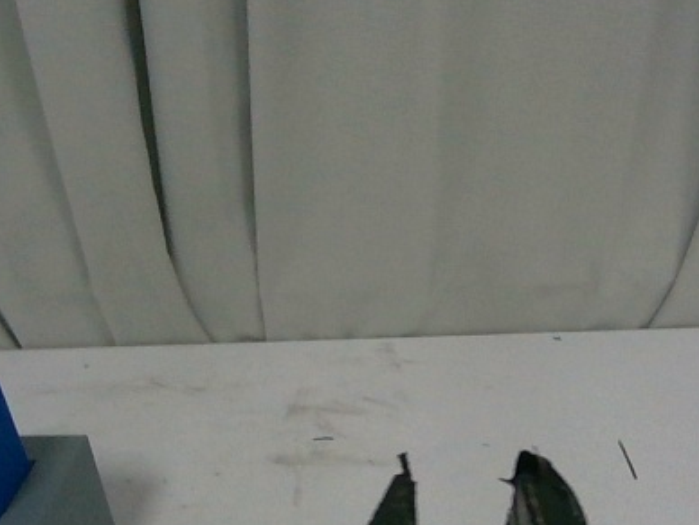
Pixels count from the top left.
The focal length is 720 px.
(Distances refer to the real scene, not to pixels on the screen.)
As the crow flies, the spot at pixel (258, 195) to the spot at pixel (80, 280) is 0.16 metres.
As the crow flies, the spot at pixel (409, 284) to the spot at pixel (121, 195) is 0.23 metres.
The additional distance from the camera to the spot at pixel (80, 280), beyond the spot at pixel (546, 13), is 0.10 metres.
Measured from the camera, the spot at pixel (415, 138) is 0.51 metres away.
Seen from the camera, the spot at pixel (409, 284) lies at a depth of 0.58 metres.
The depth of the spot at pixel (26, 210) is 0.54 metres.
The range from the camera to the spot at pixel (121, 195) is 0.52 metres.
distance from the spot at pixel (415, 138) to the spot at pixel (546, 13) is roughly 0.12 metres
